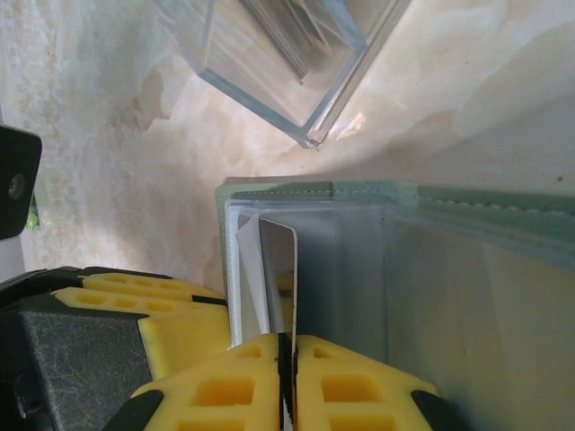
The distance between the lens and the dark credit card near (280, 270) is one hundred three millimetres.
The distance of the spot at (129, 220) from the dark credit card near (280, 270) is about one hundred fifty-eight millimetres.
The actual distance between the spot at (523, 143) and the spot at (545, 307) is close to thirty-three millimetres.
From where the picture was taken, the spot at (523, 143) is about seventy-two millimetres away.
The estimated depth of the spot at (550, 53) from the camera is sixty-seven millimetres.
